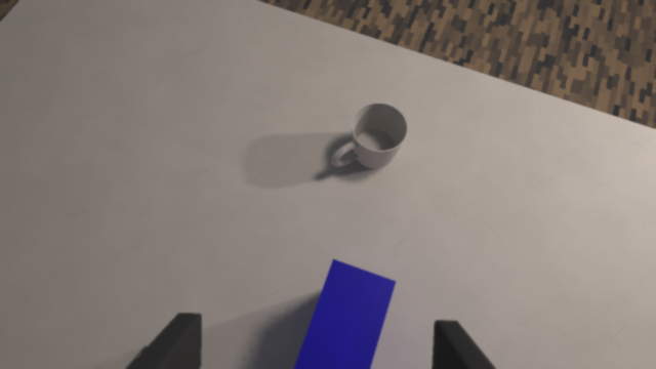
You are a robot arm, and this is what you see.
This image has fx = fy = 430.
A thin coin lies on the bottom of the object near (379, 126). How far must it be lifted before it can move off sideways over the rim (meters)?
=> 0.058
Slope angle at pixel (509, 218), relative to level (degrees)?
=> 0
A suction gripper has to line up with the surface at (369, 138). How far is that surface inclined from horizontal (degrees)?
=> 0
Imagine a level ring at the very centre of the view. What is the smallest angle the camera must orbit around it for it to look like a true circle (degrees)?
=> 23
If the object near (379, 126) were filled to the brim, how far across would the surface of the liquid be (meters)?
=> 0.069
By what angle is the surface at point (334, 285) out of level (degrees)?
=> 0
